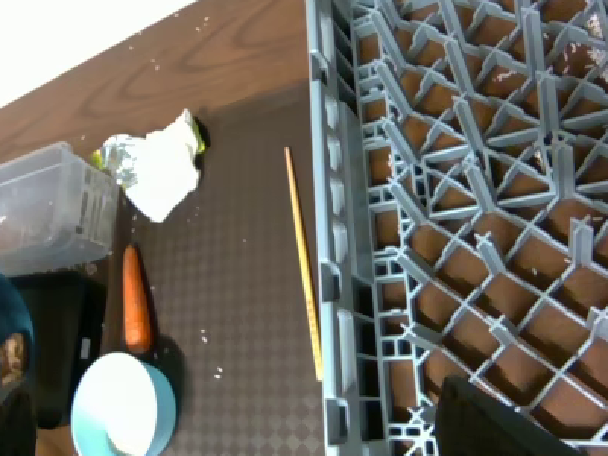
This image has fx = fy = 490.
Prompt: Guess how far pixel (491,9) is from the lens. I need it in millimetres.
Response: 457 mm from the camera.

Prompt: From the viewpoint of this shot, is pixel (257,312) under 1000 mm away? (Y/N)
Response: Y

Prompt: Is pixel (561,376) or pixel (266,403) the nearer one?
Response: That would be pixel (561,376).

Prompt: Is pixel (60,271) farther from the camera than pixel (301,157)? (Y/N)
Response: Y

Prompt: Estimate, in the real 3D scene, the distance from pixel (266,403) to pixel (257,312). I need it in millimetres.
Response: I get 87 mm.

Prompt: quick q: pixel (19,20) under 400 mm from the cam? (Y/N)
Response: N

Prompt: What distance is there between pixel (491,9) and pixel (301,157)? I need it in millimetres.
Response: Straight line: 212 mm.

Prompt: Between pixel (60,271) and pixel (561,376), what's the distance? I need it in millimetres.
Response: It's about 562 mm.

